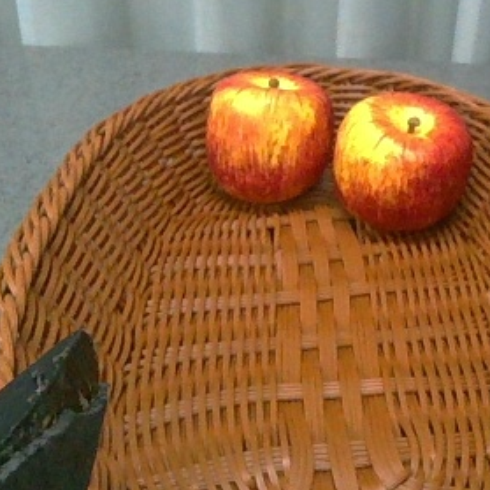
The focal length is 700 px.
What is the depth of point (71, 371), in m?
0.09
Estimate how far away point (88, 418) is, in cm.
9.4
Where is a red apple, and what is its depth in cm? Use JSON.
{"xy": [404, 144], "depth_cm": 33.8}
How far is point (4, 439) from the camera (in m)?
0.08
